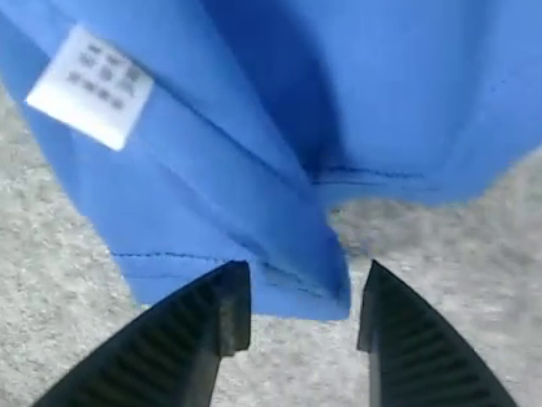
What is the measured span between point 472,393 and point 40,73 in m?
0.111

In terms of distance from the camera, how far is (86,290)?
0.178m

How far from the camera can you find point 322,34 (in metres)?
0.119

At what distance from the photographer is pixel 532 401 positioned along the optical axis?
175 millimetres

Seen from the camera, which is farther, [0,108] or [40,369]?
[40,369]

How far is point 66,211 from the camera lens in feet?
0.526

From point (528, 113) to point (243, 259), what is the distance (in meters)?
0.074

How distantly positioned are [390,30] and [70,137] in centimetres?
8.0

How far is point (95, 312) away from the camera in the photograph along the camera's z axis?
0.600ft

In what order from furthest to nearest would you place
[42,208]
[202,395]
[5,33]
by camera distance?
1. [42,208]
2. [5,33]
3. [202,395]

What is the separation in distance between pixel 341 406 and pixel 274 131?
0.106m

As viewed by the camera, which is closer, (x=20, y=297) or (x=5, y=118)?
(x=5, y=118)

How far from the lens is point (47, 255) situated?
17.2 cm

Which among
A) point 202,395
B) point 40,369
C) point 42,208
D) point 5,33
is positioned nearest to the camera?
point 202,395

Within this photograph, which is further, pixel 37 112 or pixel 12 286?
pixel 12 286

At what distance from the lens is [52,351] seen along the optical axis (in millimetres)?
198

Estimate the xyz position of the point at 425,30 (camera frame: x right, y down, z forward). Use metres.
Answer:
(0.031, -0.034, 0.115)

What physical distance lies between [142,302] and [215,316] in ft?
0.208

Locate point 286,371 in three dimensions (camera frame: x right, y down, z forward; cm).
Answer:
(0.5, 5.2, 18.5)

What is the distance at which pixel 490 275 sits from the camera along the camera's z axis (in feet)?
0.493

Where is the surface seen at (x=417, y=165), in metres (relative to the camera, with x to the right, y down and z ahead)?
(0.034, -0.009, 0.132)

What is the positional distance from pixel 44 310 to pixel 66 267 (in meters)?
0.023

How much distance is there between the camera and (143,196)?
14.6 centimetres
